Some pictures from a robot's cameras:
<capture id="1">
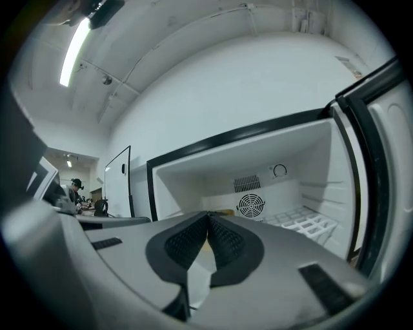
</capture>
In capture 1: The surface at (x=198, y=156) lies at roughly 16.3 centimetres from the camera.
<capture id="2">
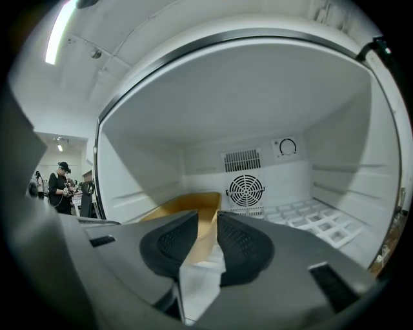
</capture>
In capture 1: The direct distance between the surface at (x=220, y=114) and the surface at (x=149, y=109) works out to 111.5 centimetres.
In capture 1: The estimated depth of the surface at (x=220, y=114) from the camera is 68.0 centimetres.
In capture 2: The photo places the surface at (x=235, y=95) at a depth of 8.7 centimetres.
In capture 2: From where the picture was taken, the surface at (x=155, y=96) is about 7.6 centimetres away.
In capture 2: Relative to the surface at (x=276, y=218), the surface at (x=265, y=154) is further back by 6.2 centimetres.
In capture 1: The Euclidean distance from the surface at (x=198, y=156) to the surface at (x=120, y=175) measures 132.4 centimetres.
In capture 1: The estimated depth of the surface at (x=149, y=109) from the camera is 116.2 centimetres.
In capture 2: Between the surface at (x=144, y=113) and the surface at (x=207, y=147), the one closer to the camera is the surface at (x=144, y=113).
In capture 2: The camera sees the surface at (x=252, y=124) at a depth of 16.1 centimetres.
